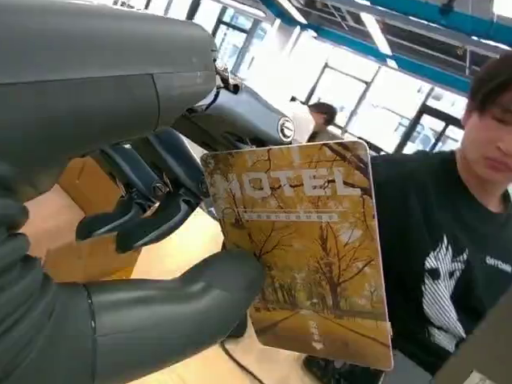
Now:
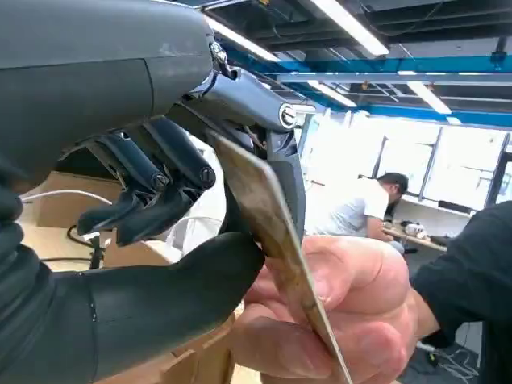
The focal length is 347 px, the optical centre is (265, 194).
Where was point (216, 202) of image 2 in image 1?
hidden
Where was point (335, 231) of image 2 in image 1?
hidden
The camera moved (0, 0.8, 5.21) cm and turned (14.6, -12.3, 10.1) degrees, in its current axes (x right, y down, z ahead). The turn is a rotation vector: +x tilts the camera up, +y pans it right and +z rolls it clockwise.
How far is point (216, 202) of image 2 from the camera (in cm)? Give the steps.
Same point in image 1: hidden, so can't triangulate
Depth ~ 46.1 cm
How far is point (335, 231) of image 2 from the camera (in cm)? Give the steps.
Same point in image 1: hidden, so can't triangulate
Depth ~ 198.4 cm
